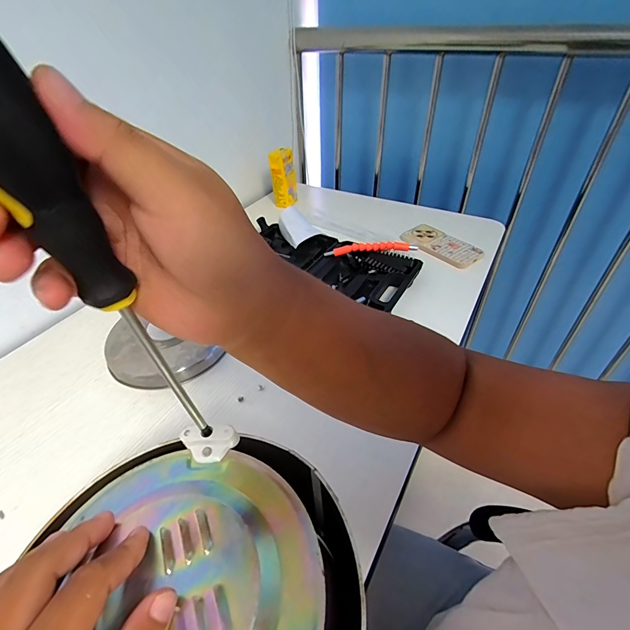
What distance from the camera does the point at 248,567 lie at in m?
0.185

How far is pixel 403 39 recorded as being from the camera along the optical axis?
0.890 meters

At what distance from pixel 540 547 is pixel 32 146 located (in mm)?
322

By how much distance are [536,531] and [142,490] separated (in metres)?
0.249

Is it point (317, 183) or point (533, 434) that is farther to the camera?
point (317, 183)

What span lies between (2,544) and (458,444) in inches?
17.57

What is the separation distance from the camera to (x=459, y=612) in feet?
0.842

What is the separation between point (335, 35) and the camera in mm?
971

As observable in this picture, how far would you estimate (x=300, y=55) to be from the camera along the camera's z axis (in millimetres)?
970

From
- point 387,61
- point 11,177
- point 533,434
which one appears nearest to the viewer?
point 11,177

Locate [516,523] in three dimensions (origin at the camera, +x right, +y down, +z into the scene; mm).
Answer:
(135, 140, 240)

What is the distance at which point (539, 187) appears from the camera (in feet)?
3.246

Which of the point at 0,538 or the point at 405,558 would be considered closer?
the point at 0,538

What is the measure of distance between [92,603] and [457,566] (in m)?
0.475

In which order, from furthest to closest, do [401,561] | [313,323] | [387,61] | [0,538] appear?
[387,61] > [401,561] > [0,538] > [313,323]

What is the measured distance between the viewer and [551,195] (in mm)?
988

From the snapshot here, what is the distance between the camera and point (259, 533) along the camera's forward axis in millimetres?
197

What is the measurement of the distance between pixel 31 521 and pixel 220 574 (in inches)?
12.65

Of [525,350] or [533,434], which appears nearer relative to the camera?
[533,434]

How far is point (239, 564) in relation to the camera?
18.5cm

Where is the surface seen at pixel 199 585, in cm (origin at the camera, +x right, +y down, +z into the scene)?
(-5.7, 13.5, 17.9)

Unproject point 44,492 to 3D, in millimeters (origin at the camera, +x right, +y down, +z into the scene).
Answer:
(-297, 196, 394)

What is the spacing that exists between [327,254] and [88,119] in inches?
22.80
